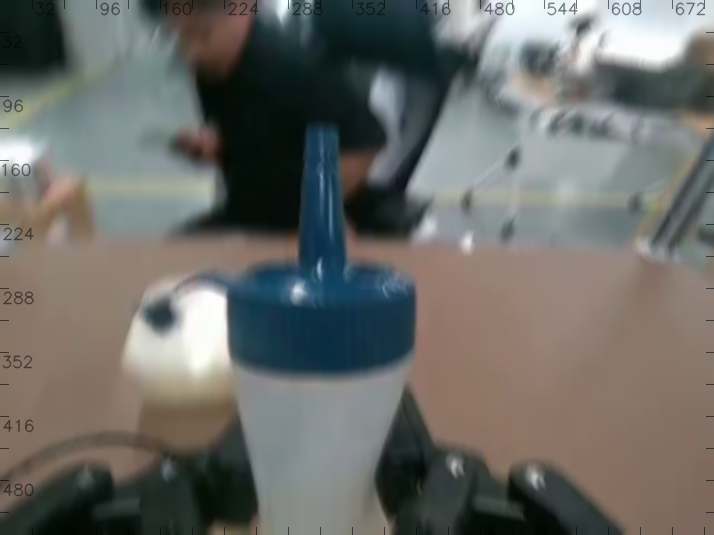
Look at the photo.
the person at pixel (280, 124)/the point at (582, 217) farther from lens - The point at (582, 217)
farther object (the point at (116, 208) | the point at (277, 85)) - The point at (116, 208)
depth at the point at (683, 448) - 0.44 m
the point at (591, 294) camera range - 0.67 m
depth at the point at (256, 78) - 0.91 m
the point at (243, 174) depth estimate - 1.03 m
